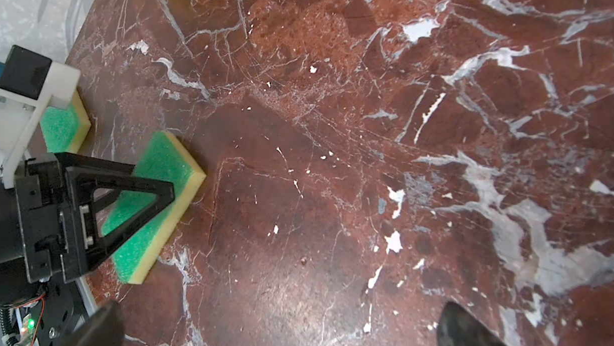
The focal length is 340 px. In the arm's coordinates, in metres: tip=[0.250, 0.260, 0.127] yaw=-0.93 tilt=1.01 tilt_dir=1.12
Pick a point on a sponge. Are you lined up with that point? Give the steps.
Sponge: at (167, 163)
Going straight down, the gripper lands at: (404, 292)
Error right in the image ≈ -0.195 m
Error up in the image ≈ 0.097 m
Image right, in the arm's axes = (cos(yaw), sin(yaw)) = (cos(-0.93), sin(-0.93)) = (0.598, -0.802)
Image up, in the arm's axes = (-sin(yaw), cos(yaw)) = (0.802, 0.598)
Move = error right × image right + error up × image up = -0.195 × (0.598, -0.802) + 0.097 × (0.802, 0.598) = (-0.039, 0.214) m
New position = tip + move = (0.250, 0.260) + (-0.039, 0.214) = (0.211, 0.474) m
Distance to move = √((-0.039)² + 0.214²) = 0.218 m
Lined up (within 0.02 m)? 0.218 ≥ 0.02, so no
